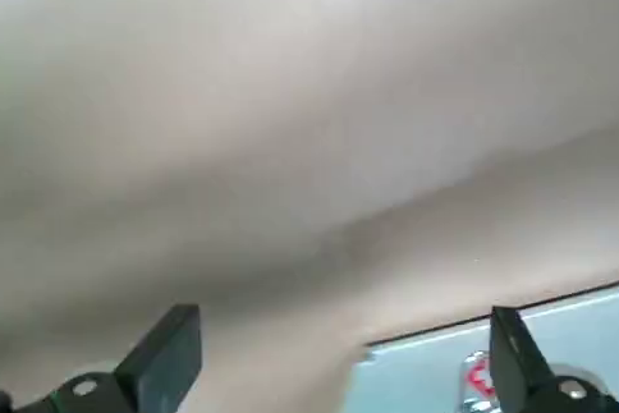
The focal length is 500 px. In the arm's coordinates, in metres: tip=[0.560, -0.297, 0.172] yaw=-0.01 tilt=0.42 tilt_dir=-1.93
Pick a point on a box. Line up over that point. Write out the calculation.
Box: pixel (590, 344)
Spot straight below the gripper: (406, 100)
Gap right in the picture ≈ 0.123 m
Gap up in the picture ≈ -0.134 m
Picture right, in the arm's axes = (cos(yaw), sin(yaw)) = (cos(-0.01), sin(-0.01)) = (1.000, -0.010)
Picture up, in the arm's axes = (-sin(yaw), cos(yaw)) = (0.010, 1.000)
Move = gap right × picture right + gap up × picture up = 0.123 × (1.000, -0.010) + (-0.134) × (0.010, 1.000) = (0.122, -0.135) m
Goal = tip + move = (0.560, -0.297) + (0.122, -0.135) = (0.682, -0.432) m
Length of the move = √(0.122² + (-0.135)²) = 0.182 m
Already lined up (within 0.02 m)? 0.182 ≥ 0.02, so no
